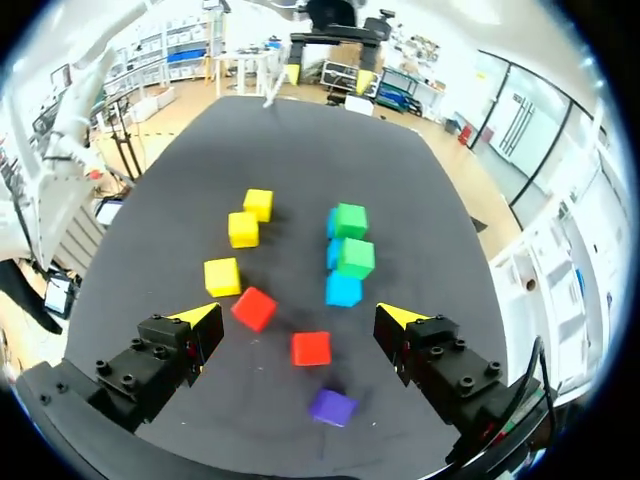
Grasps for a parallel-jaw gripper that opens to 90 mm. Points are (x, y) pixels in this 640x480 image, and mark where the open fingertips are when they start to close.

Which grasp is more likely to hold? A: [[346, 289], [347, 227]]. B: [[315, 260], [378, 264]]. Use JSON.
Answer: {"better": "B", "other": "too_narrow"}

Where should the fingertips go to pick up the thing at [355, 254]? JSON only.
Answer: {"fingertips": [[315, 267], [374, 245]]}

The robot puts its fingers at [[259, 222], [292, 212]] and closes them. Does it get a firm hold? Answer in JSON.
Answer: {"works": false, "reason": "misses"}

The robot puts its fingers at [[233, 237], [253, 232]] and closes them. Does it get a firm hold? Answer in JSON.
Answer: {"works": false, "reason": "too_narrow"}

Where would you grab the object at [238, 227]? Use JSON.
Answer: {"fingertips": [[223, 235], [266, 233]]}

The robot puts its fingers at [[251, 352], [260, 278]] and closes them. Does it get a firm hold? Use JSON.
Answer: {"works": true}

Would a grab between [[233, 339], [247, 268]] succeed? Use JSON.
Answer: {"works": false, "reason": "slips"}

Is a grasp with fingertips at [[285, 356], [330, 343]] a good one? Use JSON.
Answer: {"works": true}

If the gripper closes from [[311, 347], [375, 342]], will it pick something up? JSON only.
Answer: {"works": false, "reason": "finger_hits_object"}

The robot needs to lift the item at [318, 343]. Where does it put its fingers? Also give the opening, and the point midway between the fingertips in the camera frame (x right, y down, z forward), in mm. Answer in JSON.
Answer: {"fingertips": [[280, 350], [333, 348]], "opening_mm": 52, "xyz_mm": [1, 114, 183]}

